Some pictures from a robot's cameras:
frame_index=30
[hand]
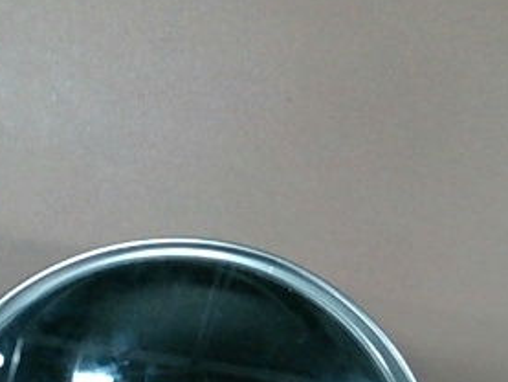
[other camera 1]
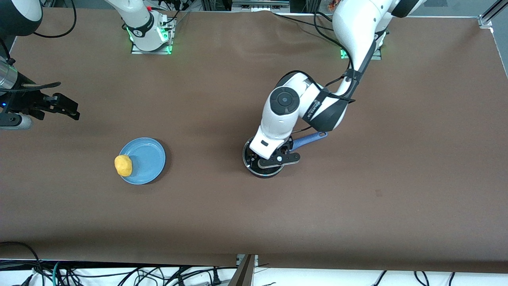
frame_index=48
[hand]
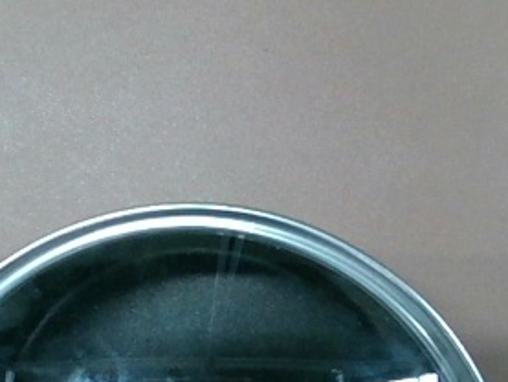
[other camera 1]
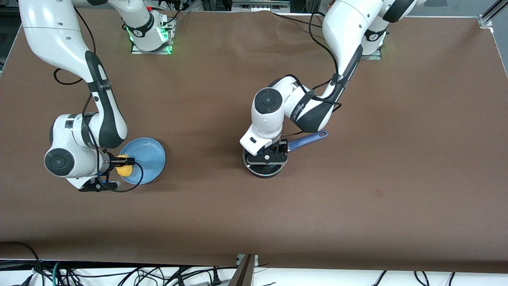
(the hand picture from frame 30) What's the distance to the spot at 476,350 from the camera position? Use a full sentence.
Looking through the camera, the spot at 476,350 is about 31.2 centimetres away.

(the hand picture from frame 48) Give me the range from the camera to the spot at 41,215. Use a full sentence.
In camera coordinates, the spot at 41,215 has a depth of 26.2 centimetres.

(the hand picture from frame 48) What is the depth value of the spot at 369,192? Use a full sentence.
From where the picture was taken, the spot at 369,192 is about 26.7 centimetres away.

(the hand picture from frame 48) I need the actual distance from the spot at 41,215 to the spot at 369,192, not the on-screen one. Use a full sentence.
A straight line from the spot at 41,215 to the spot at 369,192 would be 12.2 centimetres long.

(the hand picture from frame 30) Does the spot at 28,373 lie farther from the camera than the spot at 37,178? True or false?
false

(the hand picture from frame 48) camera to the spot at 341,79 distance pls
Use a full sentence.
The estimated depth of the spot at 341,79 from the camera is 27.0 centimetres.

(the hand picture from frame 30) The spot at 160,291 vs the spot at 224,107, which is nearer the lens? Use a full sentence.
In the depth comparison of the spot at 160,291 and the spot at 224,107, the closer one is the spot at 160,291.

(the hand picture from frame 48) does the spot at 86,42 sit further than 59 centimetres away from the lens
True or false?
false

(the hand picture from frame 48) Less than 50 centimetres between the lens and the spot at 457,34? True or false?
true

